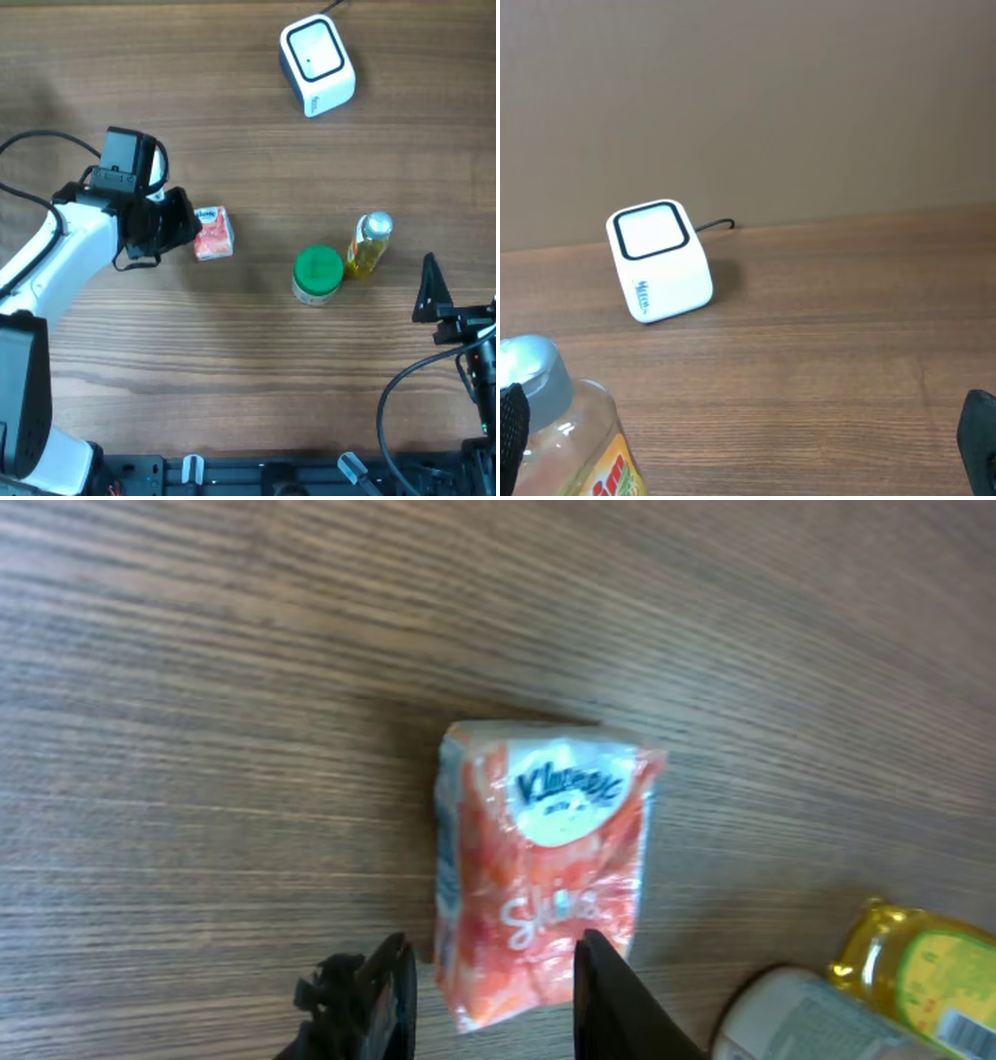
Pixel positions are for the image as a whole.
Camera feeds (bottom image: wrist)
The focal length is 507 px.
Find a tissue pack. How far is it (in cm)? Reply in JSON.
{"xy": [536, 865], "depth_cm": 11.5}
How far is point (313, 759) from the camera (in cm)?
11.6
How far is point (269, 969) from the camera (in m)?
0.125
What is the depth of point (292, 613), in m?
0.107
